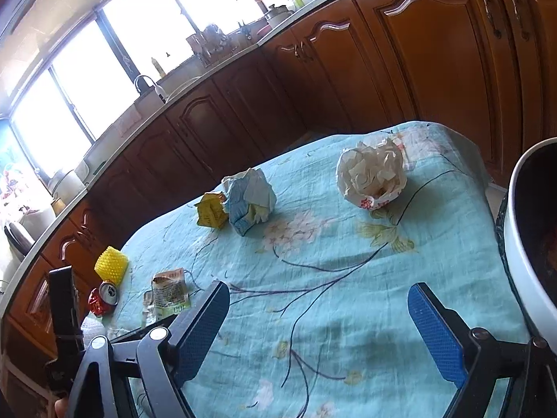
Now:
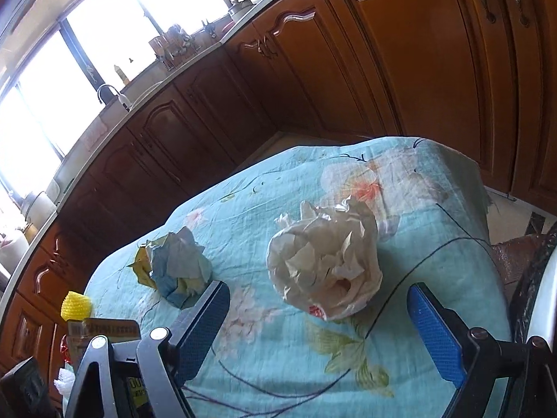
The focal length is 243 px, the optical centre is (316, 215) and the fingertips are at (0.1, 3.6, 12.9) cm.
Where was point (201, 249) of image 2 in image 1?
[270, 186]
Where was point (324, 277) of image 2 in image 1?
[372, 180]
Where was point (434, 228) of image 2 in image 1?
[438, 165]
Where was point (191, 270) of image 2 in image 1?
[262, 199]
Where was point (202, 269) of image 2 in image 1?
[270, 201]
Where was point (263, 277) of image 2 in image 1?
[320, 203]
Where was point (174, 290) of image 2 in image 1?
[243, 216]
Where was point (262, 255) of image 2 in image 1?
[319, 190]
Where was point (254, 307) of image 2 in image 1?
[313, 221]
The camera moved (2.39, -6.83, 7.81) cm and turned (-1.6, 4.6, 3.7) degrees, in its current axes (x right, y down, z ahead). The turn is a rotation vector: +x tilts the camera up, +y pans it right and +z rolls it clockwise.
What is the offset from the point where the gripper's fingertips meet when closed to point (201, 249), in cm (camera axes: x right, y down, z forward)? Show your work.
Same point in image 1: (270, 186)
Lens distortion: small
With the camera's turn undone = (270, 186) rotated by (1.6, -4.6, -3.7) degrees = (247, 182)
Shift in y = 182 - 249 = -67 px
Pixels from centre = 182 - 215 = -33 px
Depth = (focal length * move down - pixels from centre * move ahead) / shift = (243 * (-6.83) - (-33) * 7.81) / (-67) = (-1659.69 - (-257.73)) / (-67) = -1401.96 / (-67) = 20.9 cm
Right of the camera ≈ -10.9 cm
Down from the camera ≈ 3.2 cm
From the fingertips = (right, down, depth) - fingertips = (-10.9, 3.2, 20.9) - (0.1, 3.6, 12.9) = (-11.0, -0.4, 8.0) cm
Would closing now pinch that exact spot? no
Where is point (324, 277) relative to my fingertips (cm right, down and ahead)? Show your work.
Same point in image 1: (372, 180)
Lens distortion: small
With the camera's turn undone = (372, 180) rotated by (1.6, -4.6, -3.7) degrees = (349, 171)
Shift in y = 171 - 277 = -106 px
Pixels from centre = 171 - 215 = -44 px
Depth = (focal length * move down - pixels from centre * move ahead) / shift = (243 * (-6.83) - (-44) * 7.81) / (-106) = (-1659.69 - (-343.64)) / (-106) = -1316.05 / (-106) = 12.4 cm
Right of the camera = (x - centre x) * depth / focal length = (324 - 316) * 12.4 / 243 = 0.4 cm
Down from the camera = (y - centre y) * depth / focal length = (277 - 215) * 12.4 / 243 = 3.2 cm
From the fingertips = (right, down, depth) - fingertips = (0.4, 3.2, 12.4) - (0.1, 3.6, 12.9) = (0.3, -0.4, -0.5) cm
Would closing now pinch that exact spot? yes
